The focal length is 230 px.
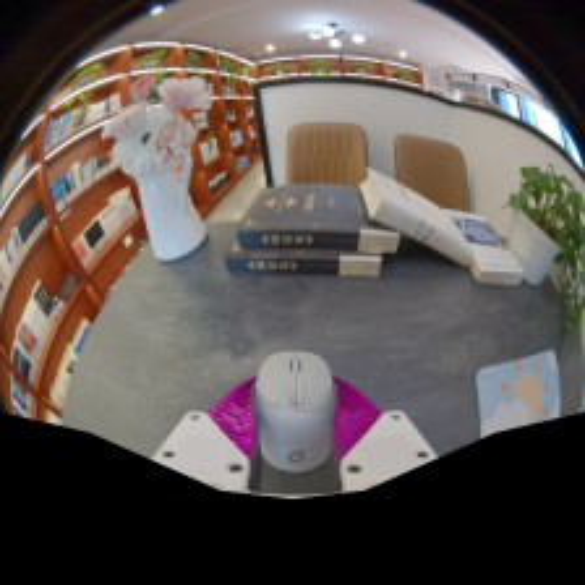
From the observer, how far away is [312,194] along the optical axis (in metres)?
0.383

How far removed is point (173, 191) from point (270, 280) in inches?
9.55

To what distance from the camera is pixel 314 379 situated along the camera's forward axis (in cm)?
11.9

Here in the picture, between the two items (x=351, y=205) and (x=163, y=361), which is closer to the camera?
(x=163, y=361)

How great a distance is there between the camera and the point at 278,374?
4.76 inches

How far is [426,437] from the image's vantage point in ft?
0.533

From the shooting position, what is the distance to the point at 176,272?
1.251ft

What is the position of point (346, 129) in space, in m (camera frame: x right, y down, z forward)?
(0.264, -0.811, 0.903)

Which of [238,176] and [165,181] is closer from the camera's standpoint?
[165,181]

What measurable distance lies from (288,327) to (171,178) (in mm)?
324

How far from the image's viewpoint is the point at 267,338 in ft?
0.888

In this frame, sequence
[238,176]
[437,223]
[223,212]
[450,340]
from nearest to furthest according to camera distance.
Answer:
1. [450,340]
2. [437,223]
3. [223,212]
4. [238,176]

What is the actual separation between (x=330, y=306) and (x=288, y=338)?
0.070 meters

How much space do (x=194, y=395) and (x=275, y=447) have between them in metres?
0.152

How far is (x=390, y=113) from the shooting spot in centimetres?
85.7

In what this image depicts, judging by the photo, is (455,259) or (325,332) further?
(455,259)

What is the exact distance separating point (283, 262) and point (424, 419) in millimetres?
276

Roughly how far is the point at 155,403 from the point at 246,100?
14.623 feet

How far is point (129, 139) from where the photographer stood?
20.8 centimetres

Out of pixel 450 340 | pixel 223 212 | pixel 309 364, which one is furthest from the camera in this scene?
pixel 223 212

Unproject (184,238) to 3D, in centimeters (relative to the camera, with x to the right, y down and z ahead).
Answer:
(-20.9, -10.1, 39.5)

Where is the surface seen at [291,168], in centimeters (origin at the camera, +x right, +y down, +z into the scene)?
(-1.0, -62.6, 104.2)

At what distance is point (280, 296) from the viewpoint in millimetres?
316
